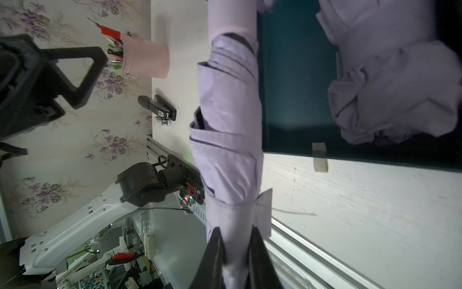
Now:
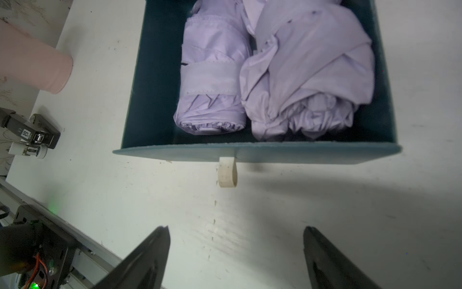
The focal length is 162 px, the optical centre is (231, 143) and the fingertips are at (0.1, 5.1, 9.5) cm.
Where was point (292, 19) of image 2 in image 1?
[379, 55]
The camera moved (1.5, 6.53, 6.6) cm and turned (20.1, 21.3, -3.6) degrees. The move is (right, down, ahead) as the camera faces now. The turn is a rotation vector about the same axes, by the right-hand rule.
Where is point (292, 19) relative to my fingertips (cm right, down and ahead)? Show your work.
Match in image 1: (379, 55)
Lens distortion: small
With the camera's turn undone = (379, 55) rotated by (-20.1, -21.3, 3.6) degrees = (288, 134)
Parallax in y = 134 - 19 = 115 px
Pixels from centre = 134 - 143 = -9 px
Depth = (focal length * move down - pixels from centre * move ahead) / parallax = (162 * 6.53 - (-9) * 6.6) / 115 = (1057.86 - (-59.4)) / 115 = 1117.26 / 115 = 9.7 cm
Right of the camera ≈ 3.7 cm
Down from the camera ≈ -7.0 cm
Offset = (right, down, depth) - fingertips = (3.7, -7.0, 9.7) - (0.1, 5.1, 9.5) = (3.6, -12.1, 0.2) cm
If I closed now, would that point be between the fingertips? no
